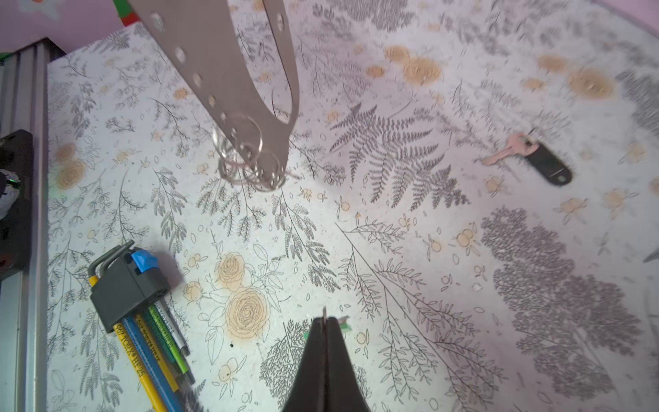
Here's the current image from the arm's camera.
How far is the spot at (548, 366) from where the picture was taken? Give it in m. 0.166
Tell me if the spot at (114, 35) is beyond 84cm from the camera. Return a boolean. False
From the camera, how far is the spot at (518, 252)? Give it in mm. 195
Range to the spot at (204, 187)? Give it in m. 0.259
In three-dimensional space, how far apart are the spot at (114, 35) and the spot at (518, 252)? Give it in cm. 64.9
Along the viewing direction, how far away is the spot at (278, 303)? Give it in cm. 20.4
